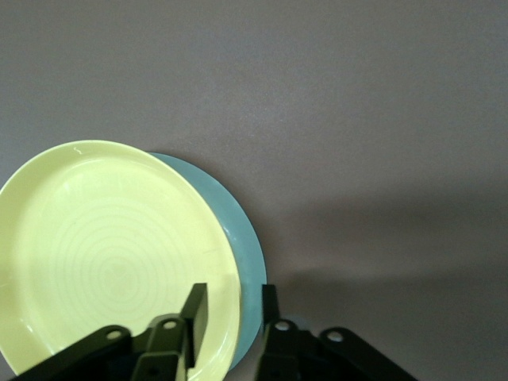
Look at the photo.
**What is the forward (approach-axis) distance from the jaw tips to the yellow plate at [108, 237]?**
Approximately 58 mm.

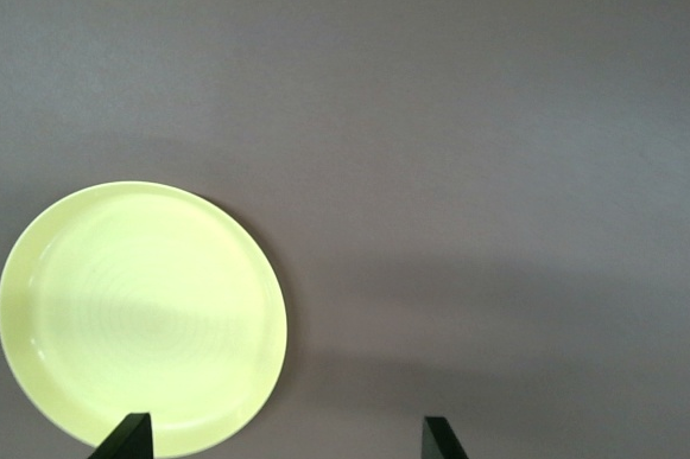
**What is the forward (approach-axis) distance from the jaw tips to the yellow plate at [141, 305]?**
Approximately 146 mm.

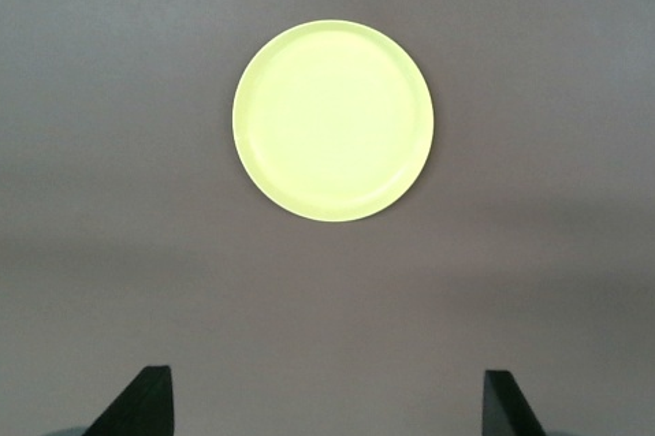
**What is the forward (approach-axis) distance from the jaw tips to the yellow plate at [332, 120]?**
Approximately 351 mm.

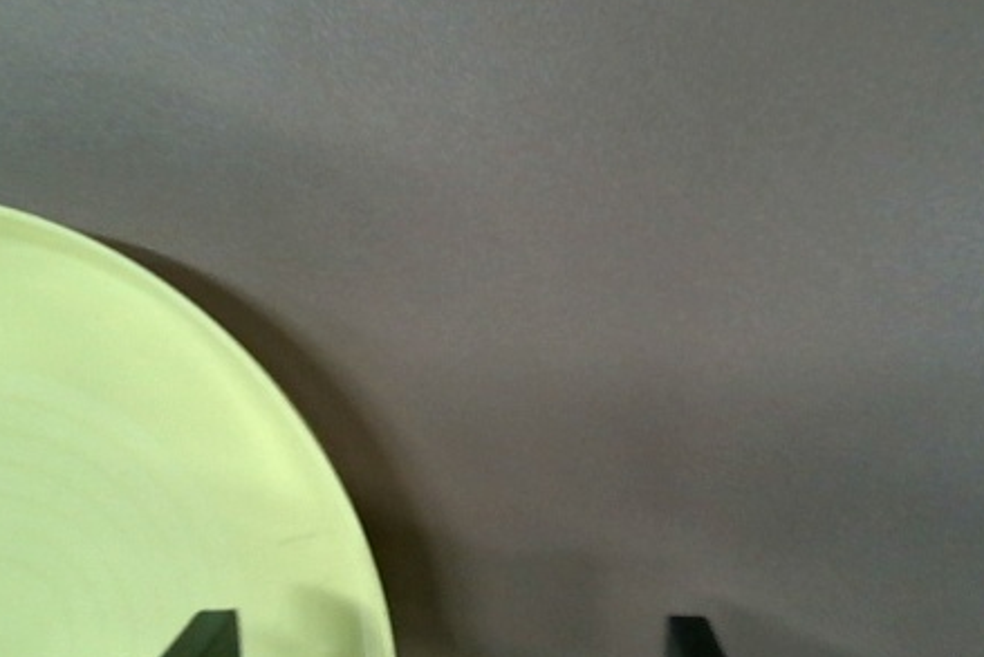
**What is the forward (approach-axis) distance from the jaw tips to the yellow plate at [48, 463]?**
Approximately 17 mm.

